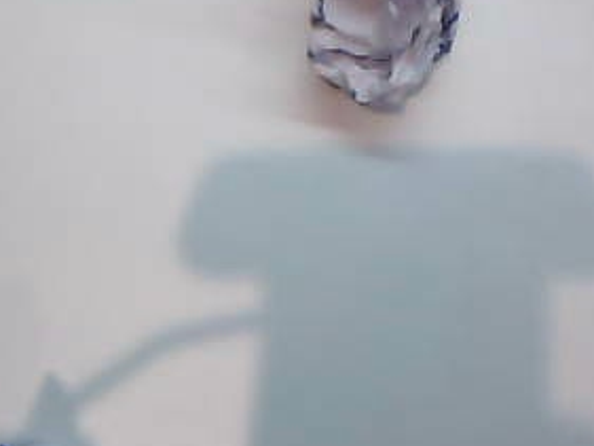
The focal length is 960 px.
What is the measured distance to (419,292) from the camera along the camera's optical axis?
0.665 ft

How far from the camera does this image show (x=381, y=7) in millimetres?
197

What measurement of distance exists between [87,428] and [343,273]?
6.1 cm

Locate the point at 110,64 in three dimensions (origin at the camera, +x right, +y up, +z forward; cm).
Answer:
(-4.1, 3.5, 20.9)

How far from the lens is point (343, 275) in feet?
0.665

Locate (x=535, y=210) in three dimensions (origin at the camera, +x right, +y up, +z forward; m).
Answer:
(0.050, 0.003, 0.206)

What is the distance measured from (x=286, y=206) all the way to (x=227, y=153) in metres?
0.017

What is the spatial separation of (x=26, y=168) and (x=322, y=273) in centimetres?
6.8

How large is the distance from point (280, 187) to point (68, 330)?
5.4 cm

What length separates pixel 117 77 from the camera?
8.22 inches

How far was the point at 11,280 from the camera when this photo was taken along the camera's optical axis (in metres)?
0.200

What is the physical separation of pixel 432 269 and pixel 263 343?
3.8cm

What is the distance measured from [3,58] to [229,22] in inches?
2.02

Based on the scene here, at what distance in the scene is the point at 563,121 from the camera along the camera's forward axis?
210mm

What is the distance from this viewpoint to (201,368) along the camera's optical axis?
0.199 metres

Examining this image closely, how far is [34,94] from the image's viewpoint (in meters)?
0.208

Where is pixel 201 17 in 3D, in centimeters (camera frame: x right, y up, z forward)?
(-2.1, 4.6, 21.2)

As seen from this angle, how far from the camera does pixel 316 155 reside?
207 millimetres
